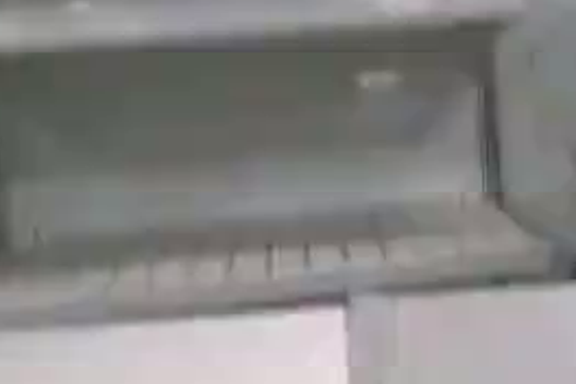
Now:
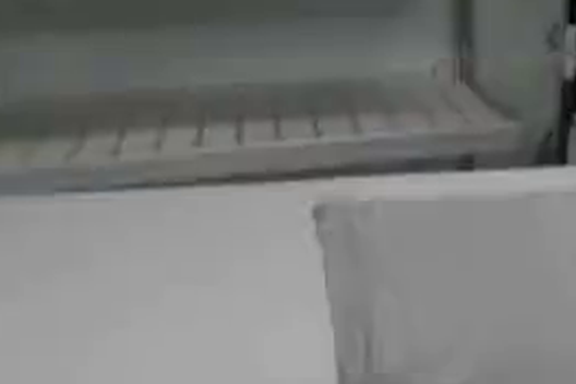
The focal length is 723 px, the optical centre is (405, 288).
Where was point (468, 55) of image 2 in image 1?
[496, 178]
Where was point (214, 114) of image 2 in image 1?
[246, 243]
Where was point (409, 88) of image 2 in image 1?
[439, 211]
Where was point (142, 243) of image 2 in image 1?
[155, 375]
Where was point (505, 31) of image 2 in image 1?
[530, 153]
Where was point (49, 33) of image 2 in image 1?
[94, 173]
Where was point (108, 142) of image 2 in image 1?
[141, 274]
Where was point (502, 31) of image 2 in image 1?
[528, 153]
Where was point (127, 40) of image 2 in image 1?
[167, 176]
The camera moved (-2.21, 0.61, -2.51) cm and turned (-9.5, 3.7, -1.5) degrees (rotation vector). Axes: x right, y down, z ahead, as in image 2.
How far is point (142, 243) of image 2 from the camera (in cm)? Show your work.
Same point in image 1: (155, 375)
Lens distortion: small
Corrected for the turn = (155, 375) rotated by (9.5, -3.7, 1.5) degrees = (102, 248)
Disparity in x = 102 − 142 = -40 px
Pixels from centre = 102 − 405 = -303 px
Depth = (focal length × move right − pixels from centre × move ahead) ÷ disparity = (723 × (-2.21) − (-303) × (-2.51)) ÷ (-40) = (-1597.83 − 760.53) ÷ (-40) = -2358.36 ÷ (-40) = 59.0 cm
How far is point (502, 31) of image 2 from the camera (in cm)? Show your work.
Same point in image 1: (528, 153)
Lens distortion: small
Corrected for the turn = (528, 153) rotated by (9.5, -3.7, 1.5) degrees = (490, 28)
Disparity in x = 490 − 502 = -12 px
Pixels from centre = 490 − 405 = 85 px
Depth = (focal length × move right − pixels from centre × move ahead) ÷ disparity = (723 × (-2.21) − 85 × (-2.51)) ÷ (-12) = (-1597.83 − (-213.35)) ÷ (-12) = -1384.48 ÷ (-12) = 115.4 cm
